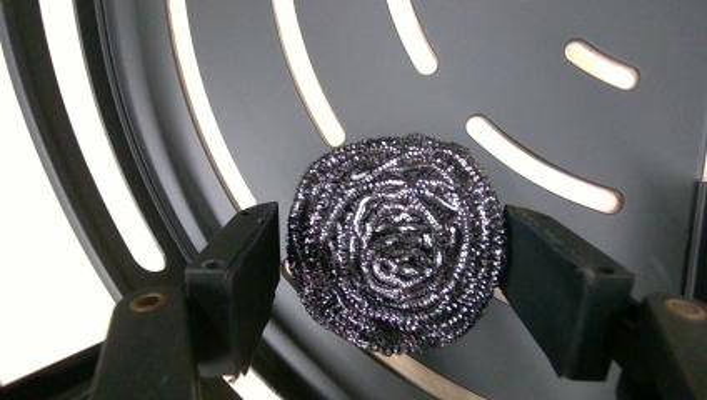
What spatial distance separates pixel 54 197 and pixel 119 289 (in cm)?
4.6

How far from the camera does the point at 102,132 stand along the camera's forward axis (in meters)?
0.14

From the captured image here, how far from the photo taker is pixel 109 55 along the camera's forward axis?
136mm

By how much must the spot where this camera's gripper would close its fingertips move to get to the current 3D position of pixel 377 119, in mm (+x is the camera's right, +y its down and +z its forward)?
(0, -35, 16)

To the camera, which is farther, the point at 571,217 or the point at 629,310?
the point at 571,217

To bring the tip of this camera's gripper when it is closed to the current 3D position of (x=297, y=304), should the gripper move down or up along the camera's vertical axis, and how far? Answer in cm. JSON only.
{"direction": "down", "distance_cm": 2.7}

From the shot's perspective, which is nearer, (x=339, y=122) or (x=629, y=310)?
(x=629, y=310)

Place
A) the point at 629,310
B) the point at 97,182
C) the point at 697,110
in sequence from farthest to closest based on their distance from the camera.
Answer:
the point at 97,182
the point at 697,110
the point at 629,310

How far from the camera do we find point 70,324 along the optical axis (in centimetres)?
14.3

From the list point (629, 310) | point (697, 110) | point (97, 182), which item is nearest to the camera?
point (629, 310)

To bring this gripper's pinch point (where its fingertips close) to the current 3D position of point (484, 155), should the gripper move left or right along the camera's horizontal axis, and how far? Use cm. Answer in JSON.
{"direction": "right", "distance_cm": 3.6}

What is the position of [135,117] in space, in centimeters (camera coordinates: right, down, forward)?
(-8.2, -3.1, 13.6)

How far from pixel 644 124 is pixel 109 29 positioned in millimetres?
193

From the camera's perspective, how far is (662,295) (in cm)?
6.3

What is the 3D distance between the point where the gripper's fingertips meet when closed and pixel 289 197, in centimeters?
3.8

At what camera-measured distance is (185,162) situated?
135mm

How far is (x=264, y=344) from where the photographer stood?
116mm

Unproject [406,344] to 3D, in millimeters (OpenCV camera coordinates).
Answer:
(12, 33, 82)

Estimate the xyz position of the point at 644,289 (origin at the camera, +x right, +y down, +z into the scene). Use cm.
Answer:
(9.6, 2.9, 11.8)

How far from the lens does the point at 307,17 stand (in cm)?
13.0

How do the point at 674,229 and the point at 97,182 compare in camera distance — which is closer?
the point at 674,229

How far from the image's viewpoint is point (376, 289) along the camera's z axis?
0.260ft

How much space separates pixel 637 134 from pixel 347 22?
4.13 inches

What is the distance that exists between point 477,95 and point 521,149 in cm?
2.3

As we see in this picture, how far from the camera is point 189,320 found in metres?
0.06

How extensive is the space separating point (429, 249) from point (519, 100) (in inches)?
2.95

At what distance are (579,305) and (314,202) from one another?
0.182ft
